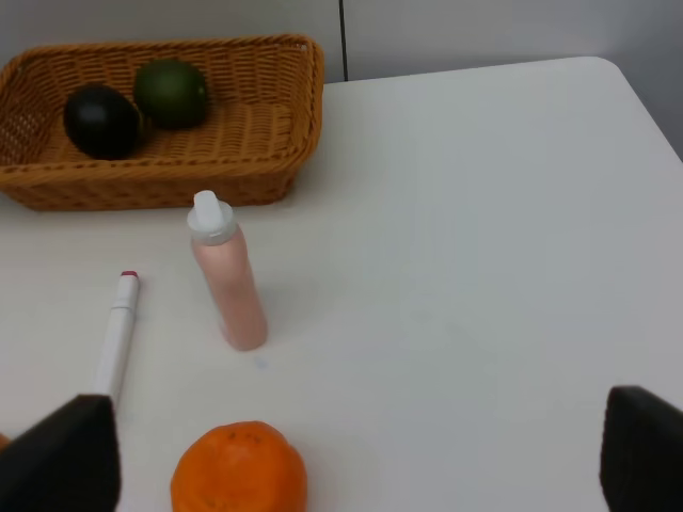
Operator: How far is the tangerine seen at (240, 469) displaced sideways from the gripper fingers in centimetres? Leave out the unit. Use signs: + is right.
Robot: -5.6
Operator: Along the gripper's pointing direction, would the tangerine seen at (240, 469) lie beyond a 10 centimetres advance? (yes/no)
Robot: yes
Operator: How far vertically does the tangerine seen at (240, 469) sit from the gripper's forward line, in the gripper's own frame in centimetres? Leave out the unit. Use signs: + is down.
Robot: 15.7
